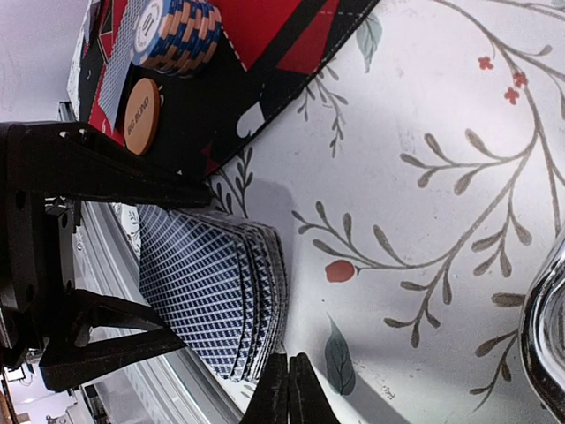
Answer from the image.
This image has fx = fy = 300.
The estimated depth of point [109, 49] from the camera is 22.4 centimetres.
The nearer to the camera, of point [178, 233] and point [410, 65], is point [410, 65].
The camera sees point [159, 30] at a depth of 9.8 centimetres.
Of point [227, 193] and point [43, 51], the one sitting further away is point [43, 51].
